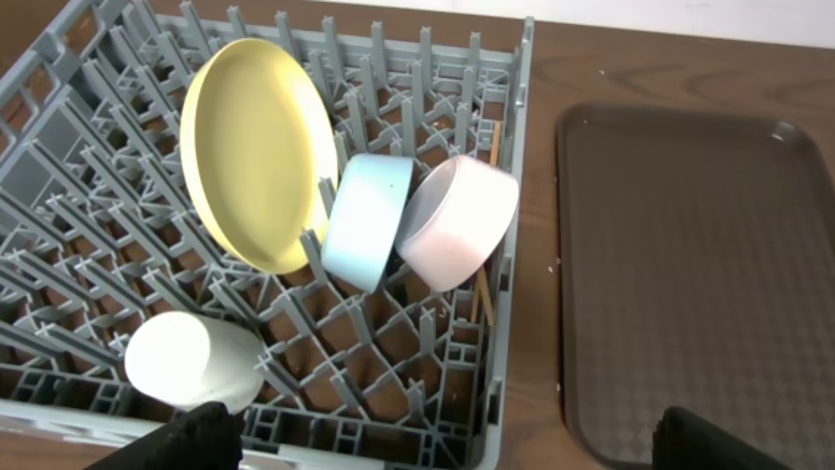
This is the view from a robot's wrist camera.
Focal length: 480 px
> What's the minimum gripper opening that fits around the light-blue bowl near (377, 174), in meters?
0.050
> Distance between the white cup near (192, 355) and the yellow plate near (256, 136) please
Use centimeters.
18.1
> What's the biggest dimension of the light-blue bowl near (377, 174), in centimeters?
9.9
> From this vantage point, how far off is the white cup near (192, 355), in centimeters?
31.9
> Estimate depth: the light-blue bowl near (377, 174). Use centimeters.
35.5
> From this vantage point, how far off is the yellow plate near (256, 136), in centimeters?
39.0
